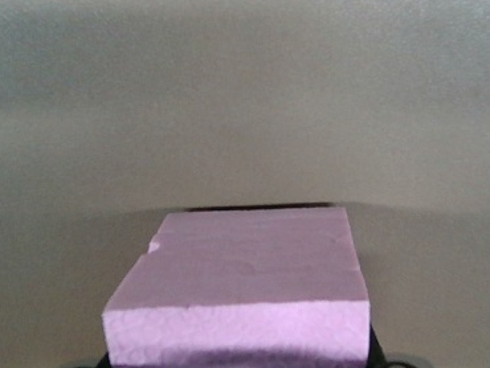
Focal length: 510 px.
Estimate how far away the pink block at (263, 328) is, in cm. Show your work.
Actual size ~ 5.7 cm
Edge pixels: (105, 332), (368, 327)
Apparent size = sqrt((368 - 105)**2 + (332 - 327)**2) = 263 px
Depth = focal length * actual size / apparent size = 510 * 5.7 / 263 = 11.1 cm
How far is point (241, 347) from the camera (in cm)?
11.0
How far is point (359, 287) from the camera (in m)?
0.115
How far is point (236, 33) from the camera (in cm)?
16.0
